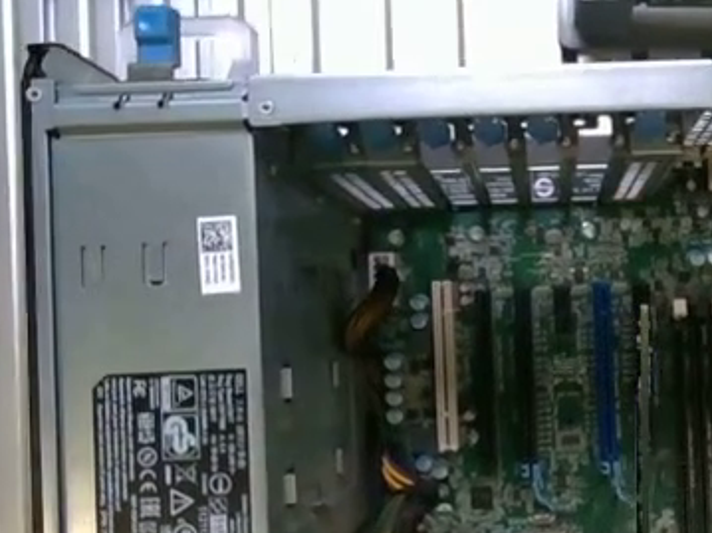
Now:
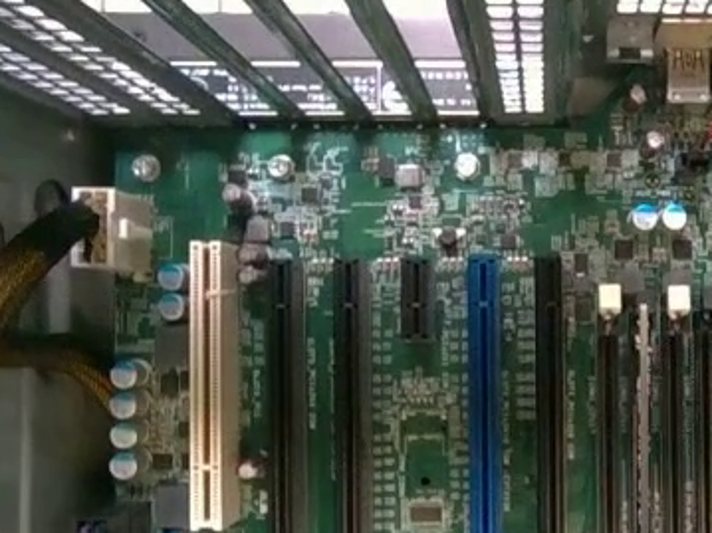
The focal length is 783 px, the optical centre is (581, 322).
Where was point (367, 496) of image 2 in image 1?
[536, 430]
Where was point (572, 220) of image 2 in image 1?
[652, 260]
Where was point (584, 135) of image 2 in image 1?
[657, 208]
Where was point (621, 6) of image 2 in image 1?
[684, 142]
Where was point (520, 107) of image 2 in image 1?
[623, 196]
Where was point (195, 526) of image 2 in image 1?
[442, 449]
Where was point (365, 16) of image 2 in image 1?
[565, 170]
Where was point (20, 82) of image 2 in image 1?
[354, 198]
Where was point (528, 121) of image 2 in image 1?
[624, 202]
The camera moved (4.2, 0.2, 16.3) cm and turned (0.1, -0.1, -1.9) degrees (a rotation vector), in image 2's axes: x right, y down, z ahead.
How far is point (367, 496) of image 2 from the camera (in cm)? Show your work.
Match in image 1: (536, 430)
Lens distortion: small
With the camera's turn undone = (536, 430) rotated by (-0.1, 0.1, 1.9) degrees = (534, 430)
Shift in x = 534 - 367 = 167 px
Pixels from centre = 534 - 581 = -47 px
Depth = (focal length * move right - pixels from centre * move ahead) / shift = (783 * 4.2 - (-47) * 16.3) / 167 = (3288.6 - (-766.1)) / 167 = 4054.7 / 167 = 24.3 cm
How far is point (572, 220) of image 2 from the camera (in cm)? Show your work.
Match in image 1: (652, 260)
Lens distortion: small
With the camera's turn undone = (652, 260) rotated by (-0.1, 0.1, 1.9) degrees = (655, 264)
Shift in x = 655 - 572 = 83 px
Pixels from centre = 655 - 581 = 74 px
Depth = (focal length * move right - pixels from centre * move ahead) / shift = (783 * 4.2 - 74 * 16.3) / 83 = (3288.6 - 1206.2) / 83 = 2082.4 / 83 = 25.1 cm
